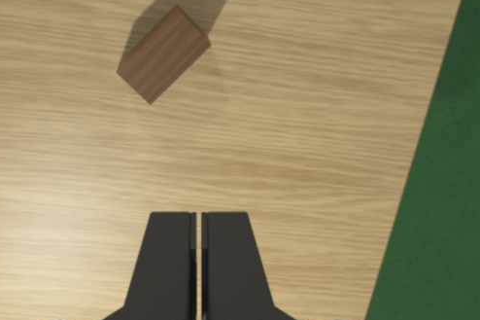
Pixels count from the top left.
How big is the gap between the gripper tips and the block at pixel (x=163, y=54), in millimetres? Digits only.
188
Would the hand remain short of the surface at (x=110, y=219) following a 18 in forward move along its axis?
No.
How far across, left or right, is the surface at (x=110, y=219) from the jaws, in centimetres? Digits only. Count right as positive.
-5.8
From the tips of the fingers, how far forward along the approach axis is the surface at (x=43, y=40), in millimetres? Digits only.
209
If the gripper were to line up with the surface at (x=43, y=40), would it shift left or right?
left
